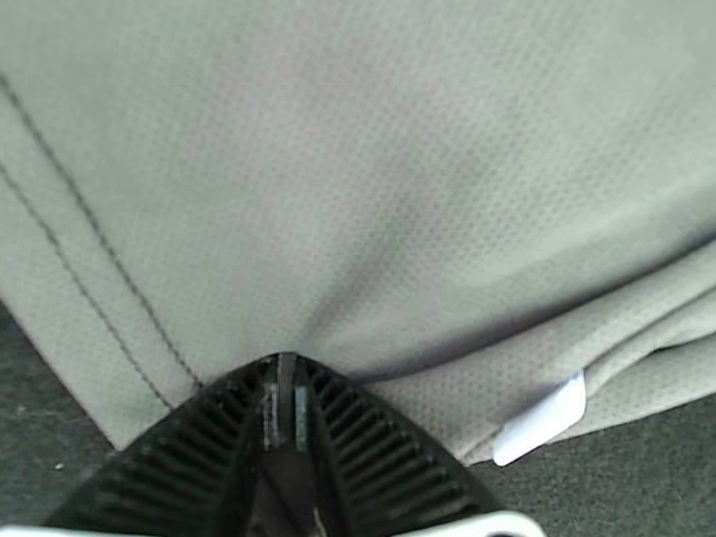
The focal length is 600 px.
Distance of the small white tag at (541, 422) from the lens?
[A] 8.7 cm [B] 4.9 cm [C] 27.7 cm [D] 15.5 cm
D
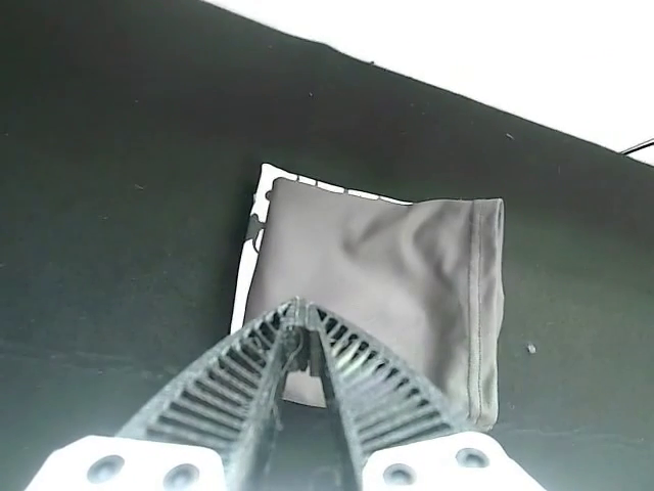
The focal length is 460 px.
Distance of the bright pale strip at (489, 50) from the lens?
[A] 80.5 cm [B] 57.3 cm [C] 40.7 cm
C
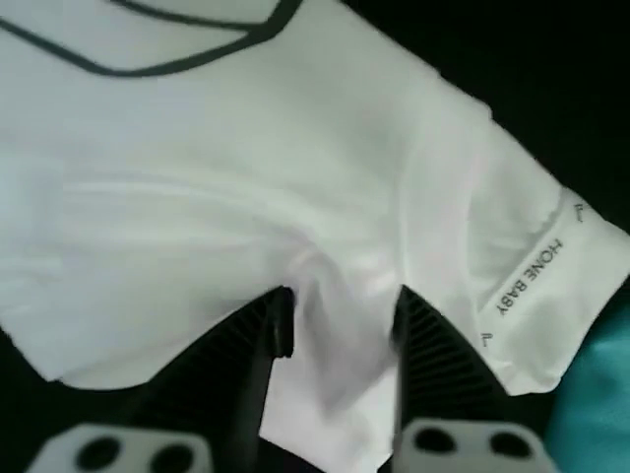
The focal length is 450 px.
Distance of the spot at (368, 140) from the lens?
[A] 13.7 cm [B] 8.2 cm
A
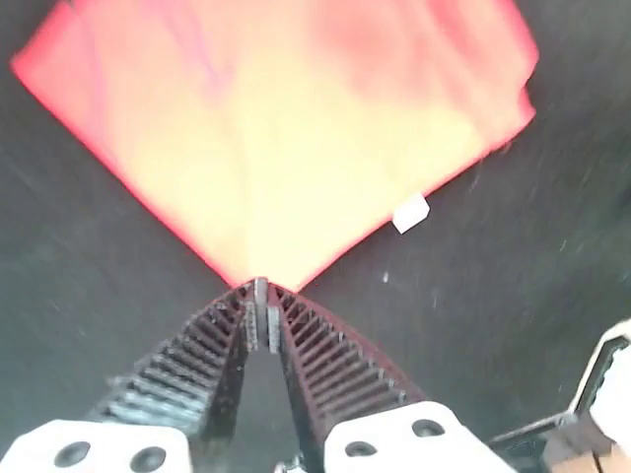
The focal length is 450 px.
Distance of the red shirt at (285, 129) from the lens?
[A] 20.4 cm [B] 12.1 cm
A
